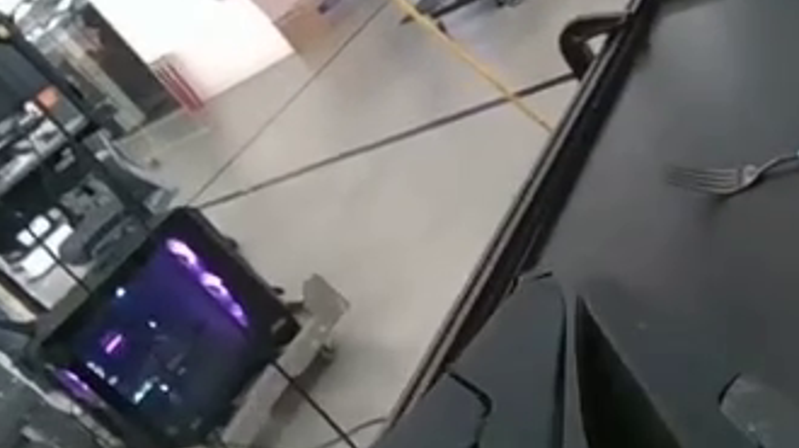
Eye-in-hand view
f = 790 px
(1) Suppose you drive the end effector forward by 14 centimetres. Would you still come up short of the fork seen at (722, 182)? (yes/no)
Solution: yes
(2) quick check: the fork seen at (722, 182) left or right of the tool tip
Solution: right
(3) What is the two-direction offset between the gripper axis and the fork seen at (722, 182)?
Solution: 12.4 centimetres right, 11.1 centimetres down
